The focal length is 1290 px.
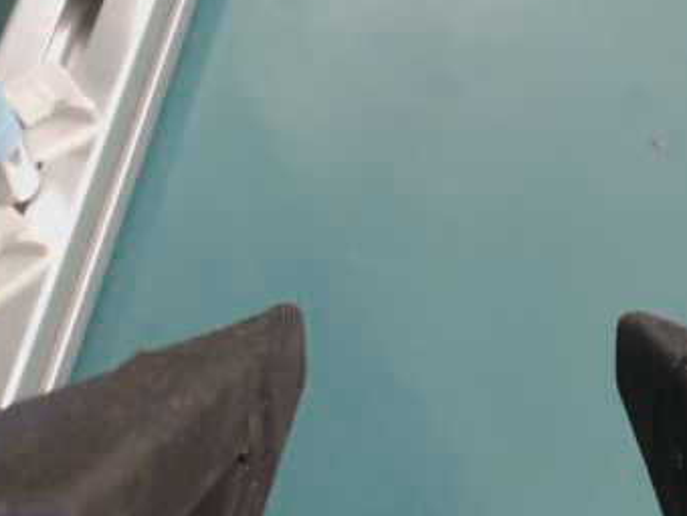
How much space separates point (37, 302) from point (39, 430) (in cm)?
15.7

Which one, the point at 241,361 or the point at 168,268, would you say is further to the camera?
the point at 168,268

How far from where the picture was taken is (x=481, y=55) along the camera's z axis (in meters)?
0.324

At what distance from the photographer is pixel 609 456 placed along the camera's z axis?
27.4 centimetres

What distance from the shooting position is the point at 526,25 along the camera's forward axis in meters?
0.328

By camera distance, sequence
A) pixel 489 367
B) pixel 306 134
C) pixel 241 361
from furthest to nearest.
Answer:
pixel 306 134 > pixel 489 367 > pixel 241 361

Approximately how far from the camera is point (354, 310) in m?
0.291

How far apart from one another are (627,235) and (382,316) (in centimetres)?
6.1

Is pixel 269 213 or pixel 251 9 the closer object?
pixel 269 213

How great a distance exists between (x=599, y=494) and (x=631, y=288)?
0.166 feet

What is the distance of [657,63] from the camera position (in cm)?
32.2

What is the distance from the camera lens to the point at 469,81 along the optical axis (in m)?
0.320

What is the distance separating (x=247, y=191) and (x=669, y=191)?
0.101m

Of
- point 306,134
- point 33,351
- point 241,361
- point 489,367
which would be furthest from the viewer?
point 306,134

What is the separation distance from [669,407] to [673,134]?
0.178 metres

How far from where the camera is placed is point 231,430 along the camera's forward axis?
0.129m

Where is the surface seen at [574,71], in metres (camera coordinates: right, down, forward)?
(0.058, -0.047, 0.321)

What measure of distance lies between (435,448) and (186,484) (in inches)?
6.55

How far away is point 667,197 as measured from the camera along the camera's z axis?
30.4 centimetres

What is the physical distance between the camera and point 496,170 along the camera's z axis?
30.8 centimetres

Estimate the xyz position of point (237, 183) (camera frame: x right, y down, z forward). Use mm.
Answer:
(-25, -18, 307)

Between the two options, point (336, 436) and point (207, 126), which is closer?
point (336, 436)

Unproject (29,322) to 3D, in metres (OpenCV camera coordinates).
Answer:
(-0.062, 0.013, 0.257)
